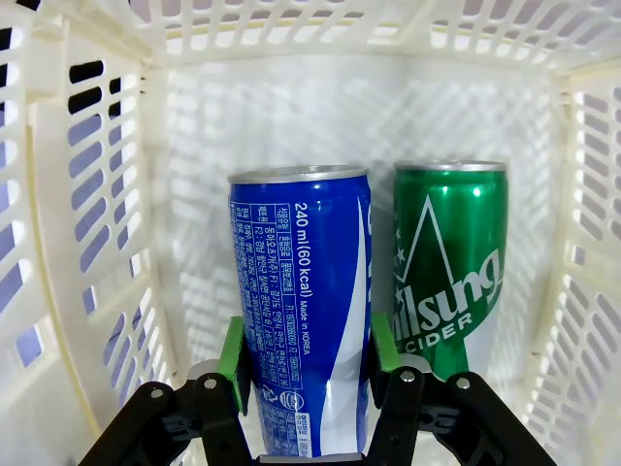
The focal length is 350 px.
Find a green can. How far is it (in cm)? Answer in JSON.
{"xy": [449, 262], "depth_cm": 13.3}
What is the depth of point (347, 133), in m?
0.165
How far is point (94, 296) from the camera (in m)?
0.115
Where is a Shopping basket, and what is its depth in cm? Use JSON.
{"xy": [87, 194], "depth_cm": 11.3}
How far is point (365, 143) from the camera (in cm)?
16.6
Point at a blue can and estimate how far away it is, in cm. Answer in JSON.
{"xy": [301, 291], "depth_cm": 11.2}
